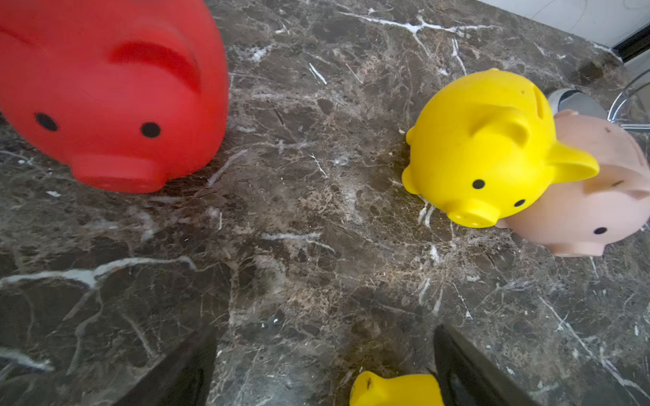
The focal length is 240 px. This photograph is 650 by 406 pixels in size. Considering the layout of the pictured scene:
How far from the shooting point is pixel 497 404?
2.48 inches

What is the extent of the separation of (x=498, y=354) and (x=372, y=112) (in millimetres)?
248

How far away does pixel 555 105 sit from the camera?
330mm

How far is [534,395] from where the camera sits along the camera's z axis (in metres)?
0.224

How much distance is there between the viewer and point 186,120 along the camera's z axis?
119 millimetres

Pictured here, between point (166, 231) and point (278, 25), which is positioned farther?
point (278, 25)

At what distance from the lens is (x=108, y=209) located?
164mm

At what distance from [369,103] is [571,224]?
20.0 cm

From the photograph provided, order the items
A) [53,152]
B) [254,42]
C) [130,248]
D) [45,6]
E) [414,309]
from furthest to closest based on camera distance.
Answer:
[254,42], [414,309], [130,248], [53,152], [45,6]

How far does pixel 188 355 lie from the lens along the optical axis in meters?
0.076

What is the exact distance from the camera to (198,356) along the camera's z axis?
8.0 centimetres

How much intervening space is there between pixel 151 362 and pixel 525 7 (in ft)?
2.252

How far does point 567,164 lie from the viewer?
0.157 metres

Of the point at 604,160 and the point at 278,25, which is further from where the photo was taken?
the point at 278,25

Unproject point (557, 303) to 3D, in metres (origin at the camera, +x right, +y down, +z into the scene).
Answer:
(0.251, 0.101, 0.262)

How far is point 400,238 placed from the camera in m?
0.226

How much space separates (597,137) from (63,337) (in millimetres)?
394

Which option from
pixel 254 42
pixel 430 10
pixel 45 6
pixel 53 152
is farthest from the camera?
pixel 430 10

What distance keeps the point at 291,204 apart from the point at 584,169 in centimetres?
20.2

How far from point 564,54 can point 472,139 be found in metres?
0.447

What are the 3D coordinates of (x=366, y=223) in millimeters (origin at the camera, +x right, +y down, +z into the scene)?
(37, 17, 219)

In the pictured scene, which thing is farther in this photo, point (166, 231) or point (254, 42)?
point (254, 42)

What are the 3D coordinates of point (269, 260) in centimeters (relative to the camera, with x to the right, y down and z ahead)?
(-4.2, 4.2, 18.7)
